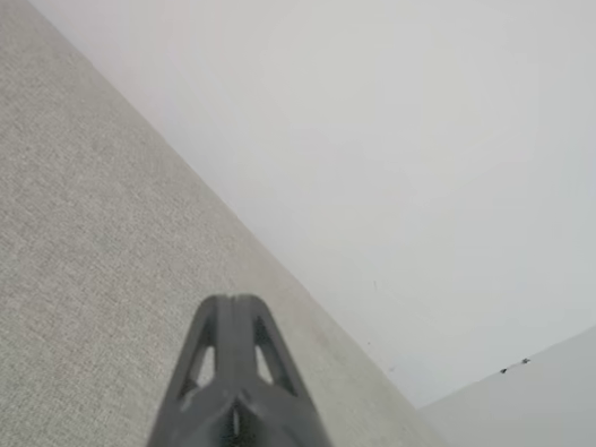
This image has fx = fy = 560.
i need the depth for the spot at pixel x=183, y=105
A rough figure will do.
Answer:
64 centimetres.
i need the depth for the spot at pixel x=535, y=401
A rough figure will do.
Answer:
95 centimetres.
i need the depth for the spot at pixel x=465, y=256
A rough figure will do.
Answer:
78 centimetres.
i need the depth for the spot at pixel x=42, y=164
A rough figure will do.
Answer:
29 centimetres.
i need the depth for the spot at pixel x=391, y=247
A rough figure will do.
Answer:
76 centimetres.
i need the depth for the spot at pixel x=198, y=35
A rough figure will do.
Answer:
60 centimetres.
